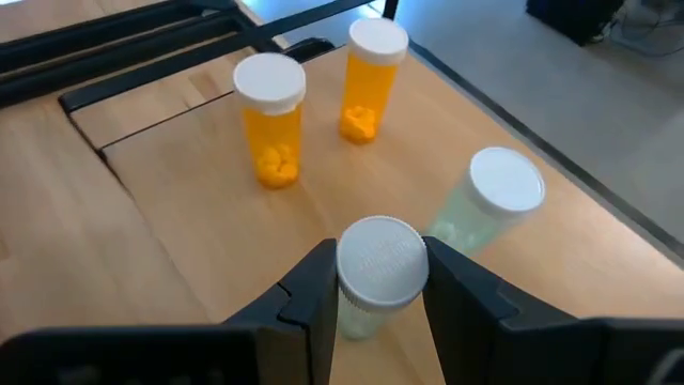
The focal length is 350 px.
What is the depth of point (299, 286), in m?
0.07
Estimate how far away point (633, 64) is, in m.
2.15
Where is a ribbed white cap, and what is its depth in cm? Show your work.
Position in the image: (381, 246)
Edge pixels: (382, 216), (382, 311)
Size in pixels = 311 - 216 = 95 px
Actual size ~ 2.6 cm
Distance = focal length * actual size / size in pixels = 350 * 2.6 / 95 = 9.6 cm
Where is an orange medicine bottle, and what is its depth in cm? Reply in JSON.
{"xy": [269, 78], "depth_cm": 12.8}
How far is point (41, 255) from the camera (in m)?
0.28
